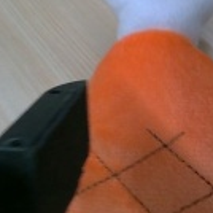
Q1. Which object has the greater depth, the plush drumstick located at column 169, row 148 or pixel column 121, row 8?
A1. Pixel column 121, row 8

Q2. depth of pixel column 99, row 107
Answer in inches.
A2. 5.4 in

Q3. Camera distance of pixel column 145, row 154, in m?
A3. 0.124 m

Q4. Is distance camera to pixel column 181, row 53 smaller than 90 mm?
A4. No

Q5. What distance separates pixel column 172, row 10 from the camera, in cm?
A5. 15.1 cm

